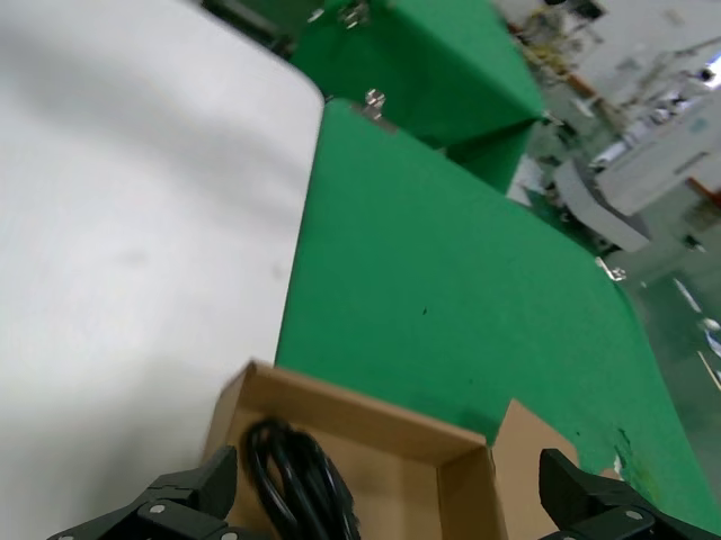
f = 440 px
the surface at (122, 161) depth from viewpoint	33.1cm
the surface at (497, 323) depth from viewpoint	49.2cm
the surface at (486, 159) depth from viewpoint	122.1cm
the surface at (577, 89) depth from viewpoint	532.6cm
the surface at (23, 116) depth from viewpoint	30.7cm
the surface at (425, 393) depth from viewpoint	37.2cm
